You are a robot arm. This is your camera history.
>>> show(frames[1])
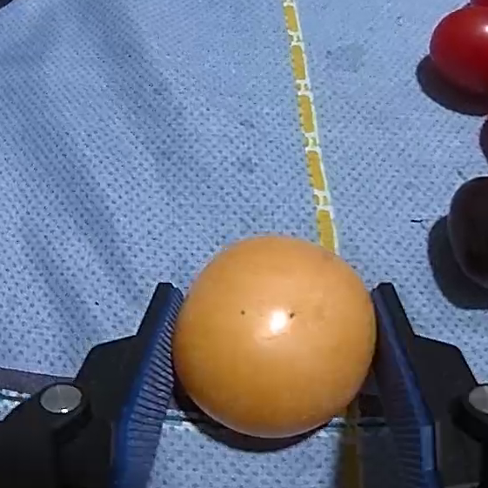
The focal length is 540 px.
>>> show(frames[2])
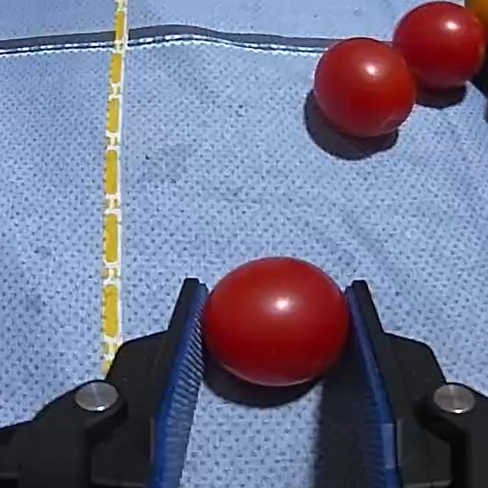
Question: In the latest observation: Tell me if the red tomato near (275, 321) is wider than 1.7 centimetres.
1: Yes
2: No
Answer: 1

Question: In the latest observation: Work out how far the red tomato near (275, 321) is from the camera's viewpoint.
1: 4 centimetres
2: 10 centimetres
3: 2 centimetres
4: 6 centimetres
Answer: 2

